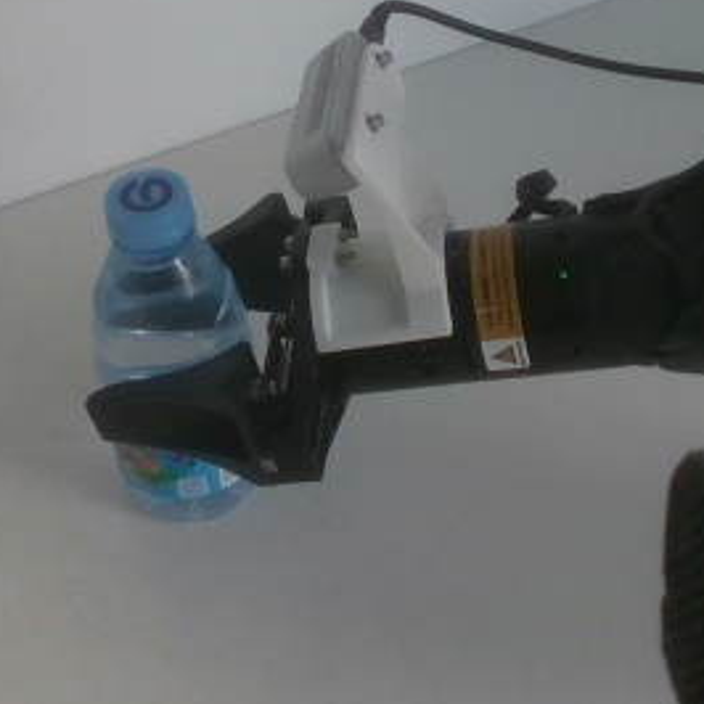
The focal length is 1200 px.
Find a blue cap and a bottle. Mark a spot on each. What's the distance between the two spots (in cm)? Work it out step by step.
Blue cap: at (152, 207), depth ≈ 43.2 cm
Bottle: at (168, 303), depth ≈ 44.1 cm
Offset in the image plane ≈ 3.5 cm
Depth offset = 44.1 - 43.2 = 0.9 cm
Distance = √(offset in the image plane² + depth offset²) = √(3.5² + 0.9²) = 3.6 cm
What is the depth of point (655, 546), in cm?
49.1
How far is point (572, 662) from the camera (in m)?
0.456
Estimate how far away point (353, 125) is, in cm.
38.4
